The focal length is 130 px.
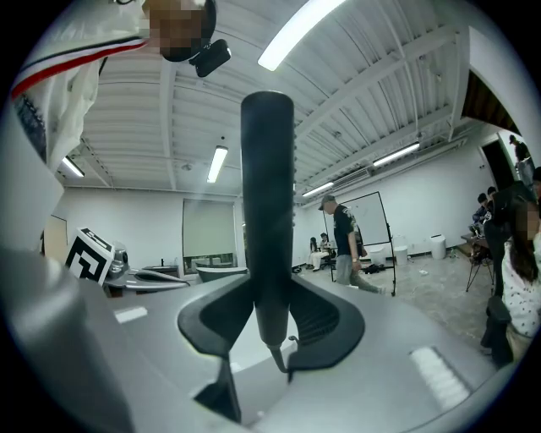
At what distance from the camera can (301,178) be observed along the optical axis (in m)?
3.648

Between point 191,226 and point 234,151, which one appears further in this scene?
point 191,226

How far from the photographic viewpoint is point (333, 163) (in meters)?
2.937

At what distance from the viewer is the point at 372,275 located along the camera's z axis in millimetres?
2254

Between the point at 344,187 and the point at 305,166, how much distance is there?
177.9cm

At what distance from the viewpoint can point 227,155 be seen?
224.7 centimetres

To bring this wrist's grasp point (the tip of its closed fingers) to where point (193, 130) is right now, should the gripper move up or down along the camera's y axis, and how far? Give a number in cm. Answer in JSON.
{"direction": "up", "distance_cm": 130.3}

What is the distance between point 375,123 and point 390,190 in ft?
7.242

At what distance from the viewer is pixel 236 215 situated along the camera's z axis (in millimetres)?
3859

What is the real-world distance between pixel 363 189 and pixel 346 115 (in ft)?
9.091

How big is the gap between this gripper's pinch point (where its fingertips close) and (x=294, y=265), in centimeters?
486.8

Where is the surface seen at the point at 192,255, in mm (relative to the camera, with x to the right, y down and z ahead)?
(-2195, 1127, 2985)

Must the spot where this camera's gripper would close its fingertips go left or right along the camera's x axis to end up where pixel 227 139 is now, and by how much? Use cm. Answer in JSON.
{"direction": "left", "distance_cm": 75.3}

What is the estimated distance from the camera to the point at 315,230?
16.528ft

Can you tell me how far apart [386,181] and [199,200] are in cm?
554.2

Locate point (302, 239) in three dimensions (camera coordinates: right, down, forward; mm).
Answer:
(1143, 1045, 5017)

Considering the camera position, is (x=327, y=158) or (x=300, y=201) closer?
(x=327, y=158)

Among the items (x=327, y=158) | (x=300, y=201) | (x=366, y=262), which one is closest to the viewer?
(x=327, y=158)

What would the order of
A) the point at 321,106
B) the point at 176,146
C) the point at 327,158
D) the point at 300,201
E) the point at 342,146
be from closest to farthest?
the point at 321,106 → the point at 176,146 → the point at 342,146 → the point at 327,158 → the point at 300,201

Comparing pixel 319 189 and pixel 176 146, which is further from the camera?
pixel 319 189

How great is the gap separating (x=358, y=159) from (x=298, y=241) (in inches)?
138.54

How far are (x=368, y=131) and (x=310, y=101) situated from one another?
137.8cm

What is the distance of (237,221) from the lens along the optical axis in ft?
12.587

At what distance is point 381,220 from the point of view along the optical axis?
1746 millimetres

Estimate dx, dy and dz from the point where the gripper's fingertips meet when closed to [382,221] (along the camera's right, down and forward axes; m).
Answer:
(1.810, 0.081, 1.627)

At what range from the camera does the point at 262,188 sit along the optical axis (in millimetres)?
74

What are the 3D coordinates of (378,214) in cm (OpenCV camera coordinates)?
(176.1, 0.7, 179.4)
